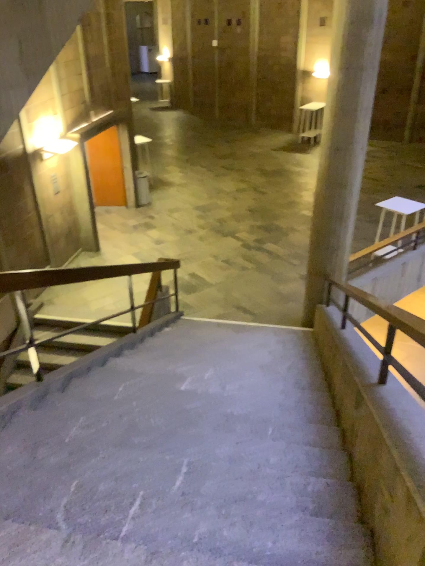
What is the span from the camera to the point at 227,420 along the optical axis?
2922mm

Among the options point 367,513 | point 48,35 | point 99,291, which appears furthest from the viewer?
point 99,291

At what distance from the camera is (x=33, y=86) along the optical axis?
10.1 feet

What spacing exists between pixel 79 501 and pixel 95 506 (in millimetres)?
75

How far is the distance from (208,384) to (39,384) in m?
1.22

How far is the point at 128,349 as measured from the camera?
4.56m

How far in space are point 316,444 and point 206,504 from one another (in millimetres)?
900

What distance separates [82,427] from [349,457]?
1453 mm

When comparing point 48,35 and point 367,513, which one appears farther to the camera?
point 48,35

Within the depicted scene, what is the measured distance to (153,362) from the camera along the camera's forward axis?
418cm

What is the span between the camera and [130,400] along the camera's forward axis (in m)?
3.18

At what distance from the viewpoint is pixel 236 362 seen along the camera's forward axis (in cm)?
434

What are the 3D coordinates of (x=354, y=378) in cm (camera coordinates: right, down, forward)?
(80, 57, 265)

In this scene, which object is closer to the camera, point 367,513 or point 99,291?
point 367,513

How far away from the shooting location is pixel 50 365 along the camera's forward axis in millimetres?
3434

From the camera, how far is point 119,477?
84.4 inches

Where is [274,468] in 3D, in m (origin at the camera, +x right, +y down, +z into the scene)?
(0.31, 0.94, 2.32)

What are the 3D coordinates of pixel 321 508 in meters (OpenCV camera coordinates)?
(0.46, 0.97, 1.98)

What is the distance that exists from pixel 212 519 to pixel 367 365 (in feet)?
4.89

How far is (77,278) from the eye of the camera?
128 inches

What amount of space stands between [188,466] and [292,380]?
1.75 m

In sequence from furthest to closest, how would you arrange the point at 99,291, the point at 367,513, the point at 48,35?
the point at 99,291, the point at 48,35, the point at 367,513
